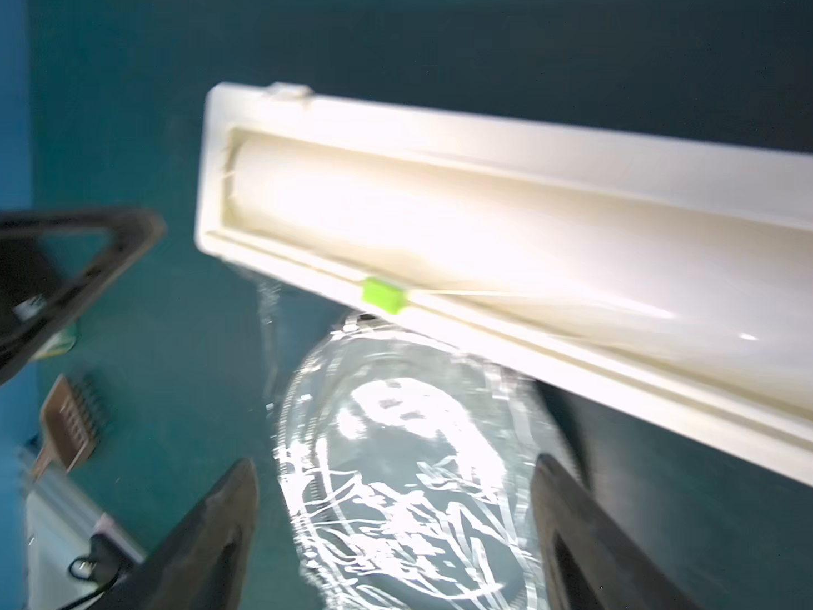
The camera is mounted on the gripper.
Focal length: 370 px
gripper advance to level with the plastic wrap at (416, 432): 4.9 inches
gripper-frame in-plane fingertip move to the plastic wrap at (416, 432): 0.7 inches to the right, then 4.4 inches down
